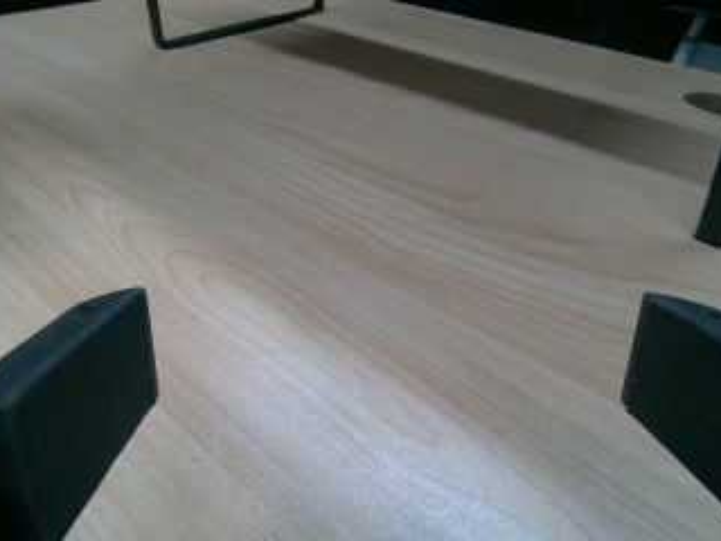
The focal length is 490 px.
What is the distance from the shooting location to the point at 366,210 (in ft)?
1.10

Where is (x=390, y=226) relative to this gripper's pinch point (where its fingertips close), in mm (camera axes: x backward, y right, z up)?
(-210, 14, 35)

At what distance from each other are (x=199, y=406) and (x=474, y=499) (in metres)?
0.12

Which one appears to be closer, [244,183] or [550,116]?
[244,183]

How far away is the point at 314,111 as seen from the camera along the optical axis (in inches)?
17.95

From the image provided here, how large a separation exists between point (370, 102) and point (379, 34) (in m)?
0.24

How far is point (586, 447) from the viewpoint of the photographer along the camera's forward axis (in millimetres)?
208

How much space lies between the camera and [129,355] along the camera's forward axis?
0.273 ft

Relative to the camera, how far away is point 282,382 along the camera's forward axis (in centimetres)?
22.2

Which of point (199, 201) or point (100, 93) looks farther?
point (100, 93)

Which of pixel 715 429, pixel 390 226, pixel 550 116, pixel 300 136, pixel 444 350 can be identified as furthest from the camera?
pixel 550 116

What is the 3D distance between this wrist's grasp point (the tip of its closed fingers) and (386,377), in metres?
0.12

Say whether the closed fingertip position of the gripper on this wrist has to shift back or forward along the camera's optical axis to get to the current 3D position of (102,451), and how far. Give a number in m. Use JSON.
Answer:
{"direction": "back", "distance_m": 0.039}

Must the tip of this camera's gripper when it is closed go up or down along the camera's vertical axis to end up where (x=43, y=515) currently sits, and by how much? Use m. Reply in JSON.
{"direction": "down", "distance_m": 0.025}

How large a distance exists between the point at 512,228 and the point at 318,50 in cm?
39.1

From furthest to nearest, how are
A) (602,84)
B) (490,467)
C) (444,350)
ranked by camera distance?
(602,84) > (444,350) > (490,467)

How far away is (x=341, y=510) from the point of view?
0.592ft

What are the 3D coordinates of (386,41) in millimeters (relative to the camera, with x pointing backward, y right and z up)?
(-640, 33, 299)

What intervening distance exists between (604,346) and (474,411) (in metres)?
0.09

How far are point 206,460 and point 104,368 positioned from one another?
132 mm

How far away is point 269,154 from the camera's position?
1.270ft

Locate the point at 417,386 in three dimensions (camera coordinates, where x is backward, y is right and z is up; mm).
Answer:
(-226, 26, -53)

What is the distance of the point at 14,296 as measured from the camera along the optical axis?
25.0cm

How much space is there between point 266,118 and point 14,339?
28.2 centimetres

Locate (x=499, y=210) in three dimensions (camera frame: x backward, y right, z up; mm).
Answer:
(-344, 96, 42)

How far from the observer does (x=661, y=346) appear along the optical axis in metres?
0.09

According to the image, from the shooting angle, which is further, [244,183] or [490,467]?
[244,183]
